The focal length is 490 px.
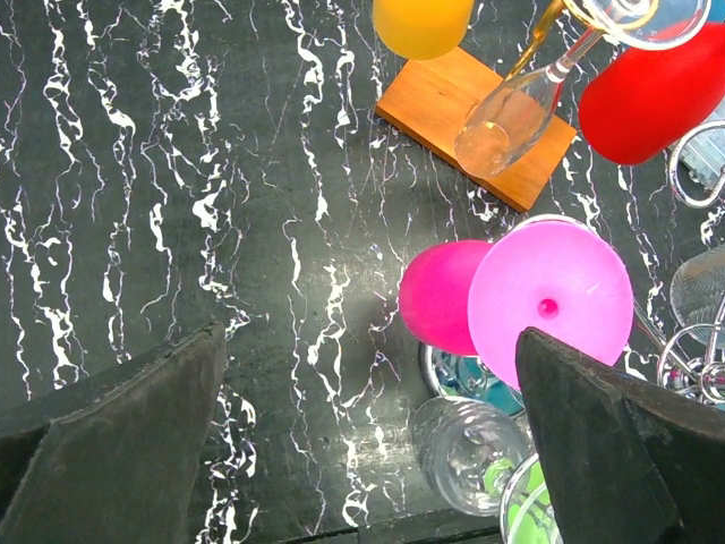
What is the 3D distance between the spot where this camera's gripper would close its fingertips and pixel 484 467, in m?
0.191

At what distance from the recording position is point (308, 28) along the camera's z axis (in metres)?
0.580

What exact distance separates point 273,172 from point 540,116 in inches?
12.11

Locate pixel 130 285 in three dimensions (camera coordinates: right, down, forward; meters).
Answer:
(-0.244, 0.014, 0.522)

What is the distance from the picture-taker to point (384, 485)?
51.8cm

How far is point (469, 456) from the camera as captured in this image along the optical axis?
300 mm

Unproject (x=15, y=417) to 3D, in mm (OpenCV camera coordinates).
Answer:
(-58, 24, 82)

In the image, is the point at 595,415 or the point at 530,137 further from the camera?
the point at 530,137

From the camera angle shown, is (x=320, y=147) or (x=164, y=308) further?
(x=320, y=147)

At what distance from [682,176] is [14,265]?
0.779 m

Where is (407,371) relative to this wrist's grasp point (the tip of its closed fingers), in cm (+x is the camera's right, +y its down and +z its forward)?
(4.8, 9.0, 38.8)

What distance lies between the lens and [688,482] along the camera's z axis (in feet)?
0.221

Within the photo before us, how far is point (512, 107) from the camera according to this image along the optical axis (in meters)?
0.345

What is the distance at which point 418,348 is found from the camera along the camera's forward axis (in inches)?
21.31

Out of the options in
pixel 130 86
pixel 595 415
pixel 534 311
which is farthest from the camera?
pixel 130 86

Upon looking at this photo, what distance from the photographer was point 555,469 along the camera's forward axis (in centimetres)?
11.6

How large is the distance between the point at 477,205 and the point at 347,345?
22.1cm

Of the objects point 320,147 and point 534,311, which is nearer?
point 534,311

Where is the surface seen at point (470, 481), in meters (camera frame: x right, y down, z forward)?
(0.067, 0.128, 0.297)

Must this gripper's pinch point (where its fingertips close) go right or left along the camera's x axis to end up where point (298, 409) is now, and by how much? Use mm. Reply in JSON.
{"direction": "left", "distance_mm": 69}

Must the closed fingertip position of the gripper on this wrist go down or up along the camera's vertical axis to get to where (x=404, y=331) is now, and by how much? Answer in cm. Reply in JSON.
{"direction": "down", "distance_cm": 4.7}

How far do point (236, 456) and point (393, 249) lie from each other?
27.6 cm

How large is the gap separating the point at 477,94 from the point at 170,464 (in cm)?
54.9

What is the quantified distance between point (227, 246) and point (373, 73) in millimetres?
265

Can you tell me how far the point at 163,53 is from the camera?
559mm

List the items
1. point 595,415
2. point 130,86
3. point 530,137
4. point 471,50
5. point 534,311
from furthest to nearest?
1. point 471,50
2. point 130,86
3. point 530,137
4. point 534,311
5. point 595,415

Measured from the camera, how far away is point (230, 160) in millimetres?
549
